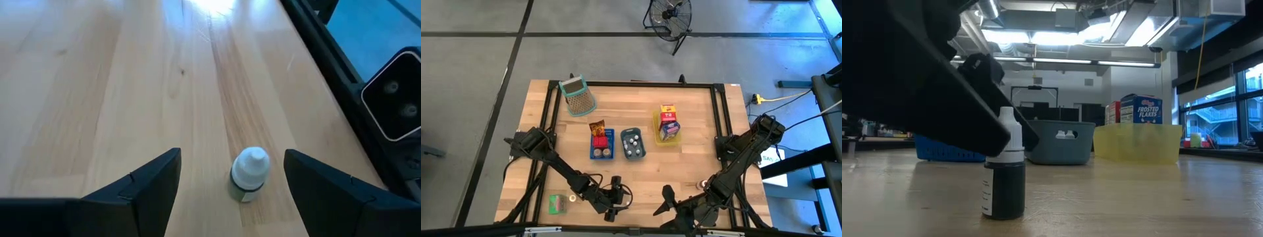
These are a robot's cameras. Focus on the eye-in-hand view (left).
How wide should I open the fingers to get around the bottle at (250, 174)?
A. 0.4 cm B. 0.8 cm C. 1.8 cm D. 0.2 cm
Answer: C. 1.8 cm
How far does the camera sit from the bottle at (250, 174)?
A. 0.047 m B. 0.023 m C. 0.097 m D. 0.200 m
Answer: C. 0.097 m
